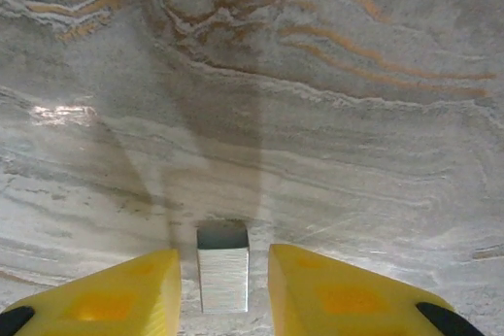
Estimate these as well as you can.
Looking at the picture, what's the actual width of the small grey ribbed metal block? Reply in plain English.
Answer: roughly 1.2 centimetres
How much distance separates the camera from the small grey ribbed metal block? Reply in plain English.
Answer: Estimated at 9.2 centimetres.
